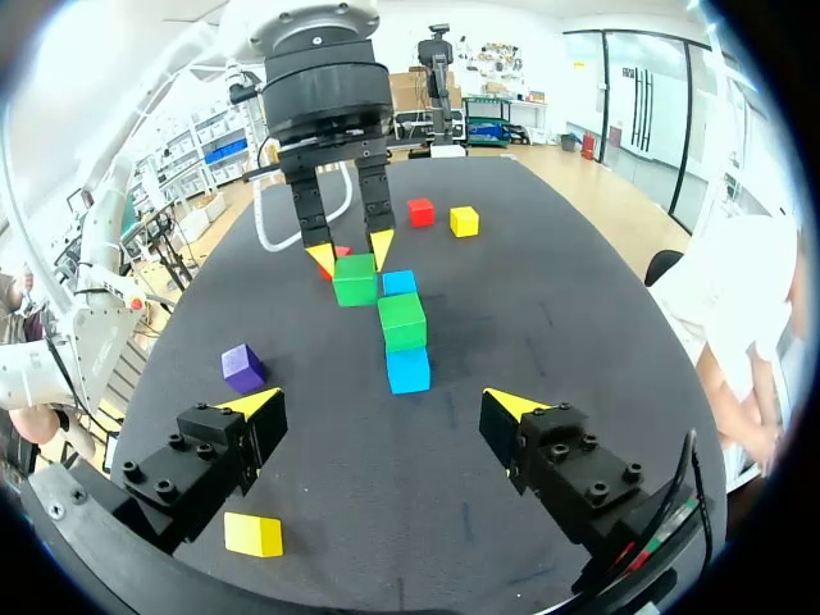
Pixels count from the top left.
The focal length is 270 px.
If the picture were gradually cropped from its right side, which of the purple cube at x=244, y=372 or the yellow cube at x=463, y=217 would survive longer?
the purple cube
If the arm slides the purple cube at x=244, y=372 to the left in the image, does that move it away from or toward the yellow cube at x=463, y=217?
away from
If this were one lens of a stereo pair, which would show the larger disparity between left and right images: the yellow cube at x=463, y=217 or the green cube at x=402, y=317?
the green cube
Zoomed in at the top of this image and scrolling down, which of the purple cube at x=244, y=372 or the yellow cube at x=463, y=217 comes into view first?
the yellow cube
